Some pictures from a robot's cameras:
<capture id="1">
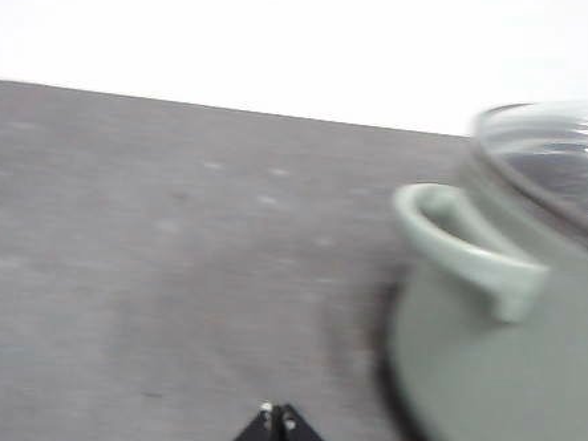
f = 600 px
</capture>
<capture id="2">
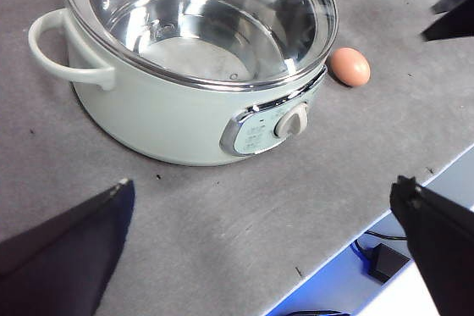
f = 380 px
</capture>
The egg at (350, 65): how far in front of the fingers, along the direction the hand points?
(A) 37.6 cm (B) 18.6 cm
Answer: A
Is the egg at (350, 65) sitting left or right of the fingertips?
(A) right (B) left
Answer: A
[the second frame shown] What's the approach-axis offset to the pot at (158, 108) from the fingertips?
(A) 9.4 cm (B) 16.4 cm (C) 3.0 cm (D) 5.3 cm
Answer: B
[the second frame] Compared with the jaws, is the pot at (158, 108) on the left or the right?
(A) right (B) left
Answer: B
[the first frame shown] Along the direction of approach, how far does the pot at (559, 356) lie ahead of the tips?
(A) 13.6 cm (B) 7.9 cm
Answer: B
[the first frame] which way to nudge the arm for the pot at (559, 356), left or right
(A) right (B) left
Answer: A
